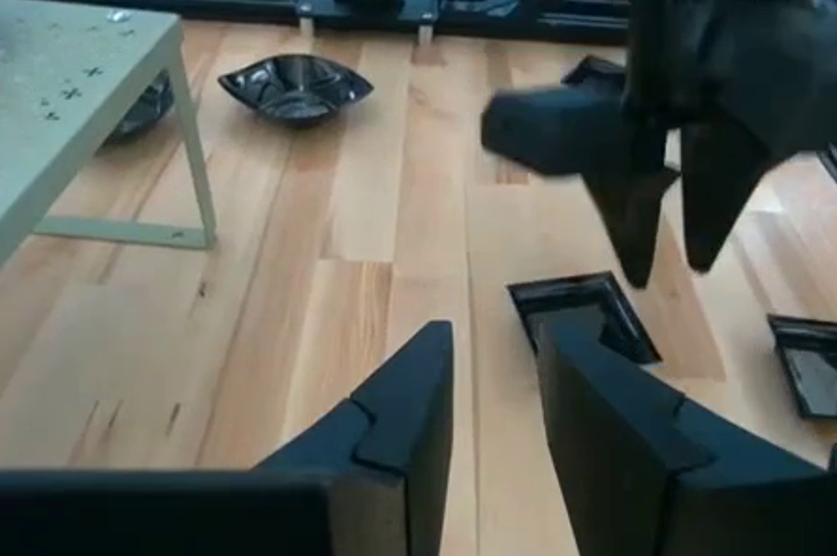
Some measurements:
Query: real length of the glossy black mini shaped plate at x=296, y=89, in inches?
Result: I'd say 4.1 inches.
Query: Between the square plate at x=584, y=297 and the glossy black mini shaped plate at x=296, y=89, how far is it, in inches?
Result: Around 10.4 inches, point to point.
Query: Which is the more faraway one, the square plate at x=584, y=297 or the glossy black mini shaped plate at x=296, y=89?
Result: The glossy black mini shaped plate is deeper.
